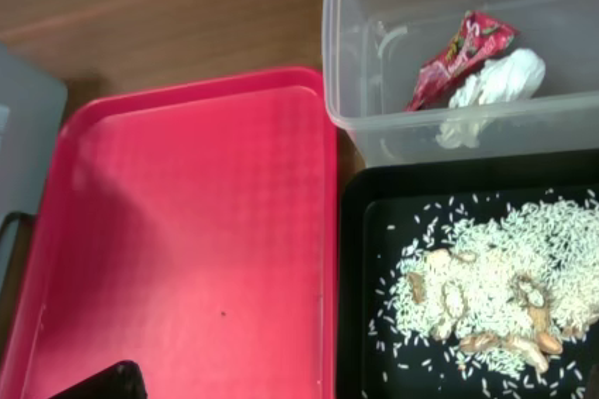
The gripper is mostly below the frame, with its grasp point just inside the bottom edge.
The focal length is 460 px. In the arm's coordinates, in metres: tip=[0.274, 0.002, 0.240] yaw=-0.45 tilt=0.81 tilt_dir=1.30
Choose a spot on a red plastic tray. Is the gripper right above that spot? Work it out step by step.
Red plastic tray: pixel (181, 279)
Spot straight below the gripper: (429, 392)
Error right in the picture ~ -0.210 m
Error up in the picture ~ 0.091 m
Picture right, in the arm's axes = (cos(yaw), sin(yaw)) = (cos(-0.45), sin(-0.45)) = (0.900, -0.435)
Picture up, in the arm's axes = (-sin(yaw), cos(yaw)) = (0.435, 0.900)
Move = error right * picture right + error up * picture up = -0.210 * (0.900, -0.435) + 0.091 * (0.435, 0.900) = (-0.149, 0.173) m
New position = tip + move = (0.274, 0.002) + (-0.149, 0.173) = (0.125, 0.175) m
Distance to move = sqrt((-0.149)**2 + 0.173**2) = 0.228 m
Lined up (within 0.02 m)? 0.228 >= 0.02, so no
